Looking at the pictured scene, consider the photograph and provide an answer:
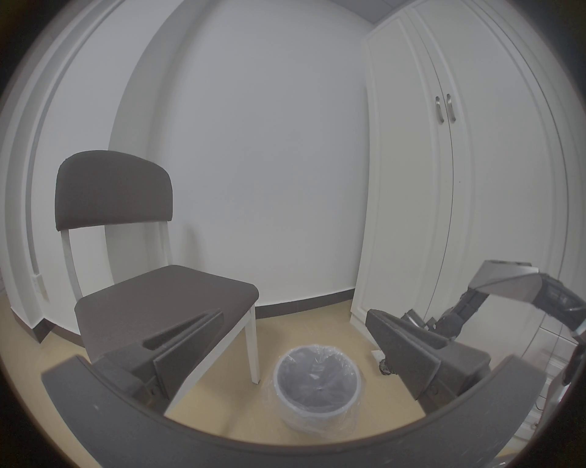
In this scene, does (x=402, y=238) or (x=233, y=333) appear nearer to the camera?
(x=233, y=333)

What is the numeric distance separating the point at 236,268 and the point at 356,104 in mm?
1289

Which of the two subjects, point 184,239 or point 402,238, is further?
point 184,239

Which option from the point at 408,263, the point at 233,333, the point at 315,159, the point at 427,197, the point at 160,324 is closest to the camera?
the point at 160,324

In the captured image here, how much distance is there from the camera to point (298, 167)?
2.591ft

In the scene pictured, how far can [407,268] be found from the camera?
523 mm

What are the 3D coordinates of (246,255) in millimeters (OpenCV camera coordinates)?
(-234, 105, 774)

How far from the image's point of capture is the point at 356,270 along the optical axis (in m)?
1.067

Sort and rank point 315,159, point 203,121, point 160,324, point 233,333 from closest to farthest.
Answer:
point 160,324 < point 233,333 < point 203,121 < point 315,159

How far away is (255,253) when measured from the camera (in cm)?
79.0

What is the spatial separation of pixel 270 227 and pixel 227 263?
0.940 feet

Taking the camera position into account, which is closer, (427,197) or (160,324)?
(160,324)

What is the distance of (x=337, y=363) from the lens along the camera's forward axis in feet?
1.250

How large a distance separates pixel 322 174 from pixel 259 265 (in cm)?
60.7

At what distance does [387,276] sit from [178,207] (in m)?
0.987

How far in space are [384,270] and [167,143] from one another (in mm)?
1144

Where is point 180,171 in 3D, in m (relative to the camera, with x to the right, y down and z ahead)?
(-0.510, -0.288, 0.594)

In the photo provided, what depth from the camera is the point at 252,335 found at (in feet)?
1.357

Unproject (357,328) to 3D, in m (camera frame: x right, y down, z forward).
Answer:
(0.374, 0.549, 0.792)

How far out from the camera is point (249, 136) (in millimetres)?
673

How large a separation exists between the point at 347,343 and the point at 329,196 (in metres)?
0.808

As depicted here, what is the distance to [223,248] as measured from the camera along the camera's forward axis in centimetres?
72.9

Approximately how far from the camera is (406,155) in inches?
19.88
